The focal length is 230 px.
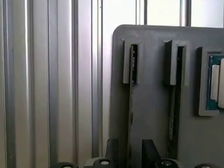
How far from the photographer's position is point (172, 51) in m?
0.17

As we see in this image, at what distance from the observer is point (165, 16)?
202mm

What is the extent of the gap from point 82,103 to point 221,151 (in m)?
0.13

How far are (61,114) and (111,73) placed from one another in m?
0.06

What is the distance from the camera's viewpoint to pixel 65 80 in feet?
0.68

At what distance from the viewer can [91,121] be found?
0.21 metres

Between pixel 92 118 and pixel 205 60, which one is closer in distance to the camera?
pixel 205 60

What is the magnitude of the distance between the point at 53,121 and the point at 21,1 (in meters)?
0.11

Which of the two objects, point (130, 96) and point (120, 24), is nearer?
point (130, 96)

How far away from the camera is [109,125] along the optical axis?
204 millimetres

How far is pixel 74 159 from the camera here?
0.21 meters

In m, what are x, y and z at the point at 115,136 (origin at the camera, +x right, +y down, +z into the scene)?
(0.003, 0.047, 0.203)

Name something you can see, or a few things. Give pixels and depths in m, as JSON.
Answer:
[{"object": "gray holder", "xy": [150, 107], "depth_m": 0.198}, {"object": "ram", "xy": [131, 107], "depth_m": 0.183}, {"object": "dark stick", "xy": [177, 91], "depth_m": 0.179}]

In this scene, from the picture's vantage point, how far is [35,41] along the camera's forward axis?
20.5cm

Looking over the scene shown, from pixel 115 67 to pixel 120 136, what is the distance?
0.204 feet

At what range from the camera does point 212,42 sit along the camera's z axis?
0.641 feet

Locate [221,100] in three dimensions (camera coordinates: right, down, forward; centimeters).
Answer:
(9.0, 1.3, 18.4)
